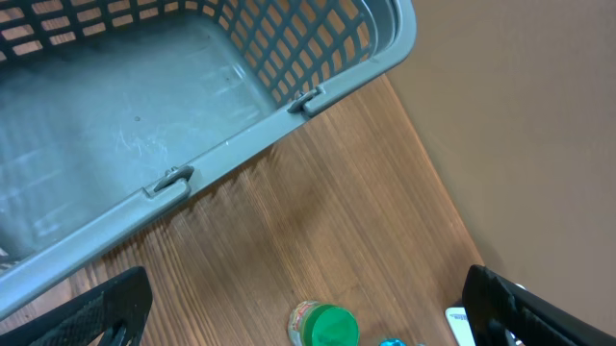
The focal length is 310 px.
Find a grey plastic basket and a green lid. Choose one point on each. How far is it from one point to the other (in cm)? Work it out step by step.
Grey plastic basket: pixel (152, 86), depth: about 41.9 cm
Green lid: pixel (332, 328), depth: about 37.8 cm
Gap in the image plane: about 39.0 cm
Depth gap = 41.9 - 37.8 = 4.1 cm
Straight-line distance = sqrt(gap in the image plane^2 + depth gap^2) = sqrt(39.0^2 + 4.1^2) = 39.2 cm
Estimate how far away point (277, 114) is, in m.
0.208
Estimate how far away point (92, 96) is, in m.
0.385
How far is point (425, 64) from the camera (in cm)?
59.2
